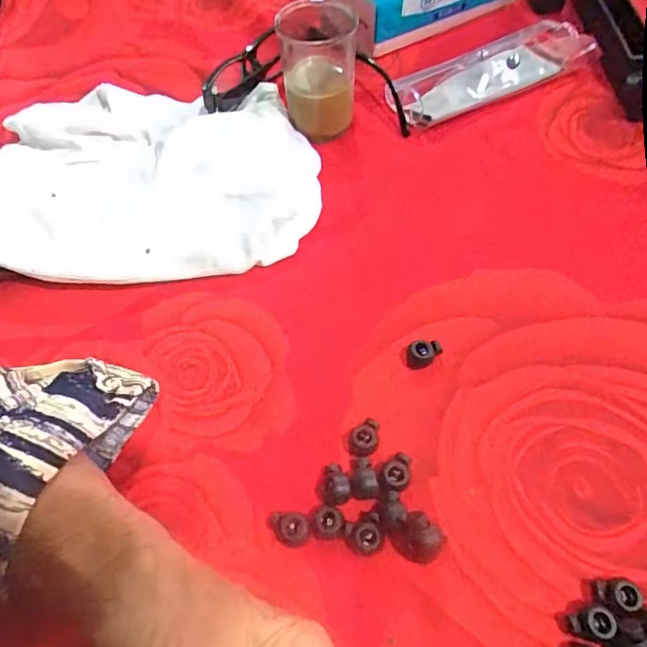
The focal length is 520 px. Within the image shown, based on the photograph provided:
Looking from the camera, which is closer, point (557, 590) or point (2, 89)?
point (557, 590)

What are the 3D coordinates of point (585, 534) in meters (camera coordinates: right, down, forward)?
(0.123, 0.099, 0.246)

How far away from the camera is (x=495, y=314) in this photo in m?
0.307

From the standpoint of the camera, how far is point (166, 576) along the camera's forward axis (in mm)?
191

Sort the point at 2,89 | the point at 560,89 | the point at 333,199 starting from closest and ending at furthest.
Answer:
the point at 333,199, the point at 560,89, the point at 2,89

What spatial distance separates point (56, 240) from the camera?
0.325 m

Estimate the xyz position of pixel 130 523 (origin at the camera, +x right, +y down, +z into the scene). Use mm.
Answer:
(-78, 81, 212)

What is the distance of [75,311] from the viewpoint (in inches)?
12.77

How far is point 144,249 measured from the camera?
321 mm

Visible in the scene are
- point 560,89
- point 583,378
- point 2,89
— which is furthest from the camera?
point 2,89

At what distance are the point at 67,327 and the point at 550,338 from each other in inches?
11.20

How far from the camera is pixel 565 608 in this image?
9.12 inches

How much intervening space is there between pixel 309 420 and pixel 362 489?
48 millimetres

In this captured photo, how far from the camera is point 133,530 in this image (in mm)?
209

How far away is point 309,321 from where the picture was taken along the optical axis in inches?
12.32

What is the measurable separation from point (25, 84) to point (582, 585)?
53.3 centimetres

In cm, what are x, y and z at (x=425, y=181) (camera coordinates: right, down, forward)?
(7.1, -9.9, 36.5)

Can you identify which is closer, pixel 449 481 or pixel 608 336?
pixel 449 481

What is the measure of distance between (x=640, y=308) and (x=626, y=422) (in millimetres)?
73

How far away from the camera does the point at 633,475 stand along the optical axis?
0.256 metres

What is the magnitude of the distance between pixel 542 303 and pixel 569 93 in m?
0.188

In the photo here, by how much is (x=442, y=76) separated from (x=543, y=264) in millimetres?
178

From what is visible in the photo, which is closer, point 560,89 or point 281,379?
point 281,379
